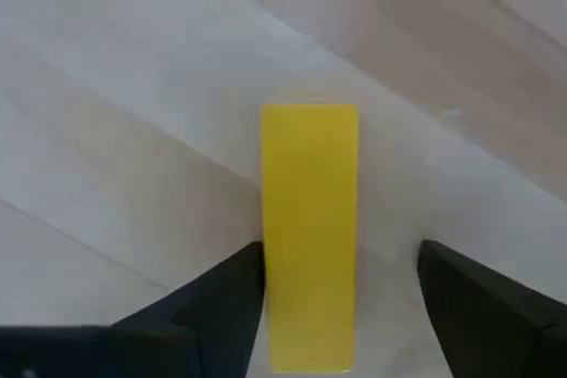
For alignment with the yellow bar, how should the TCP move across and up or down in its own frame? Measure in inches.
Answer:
left: 0.4 inches, then up: 0.6 inches
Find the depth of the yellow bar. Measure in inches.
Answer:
3.5 inches
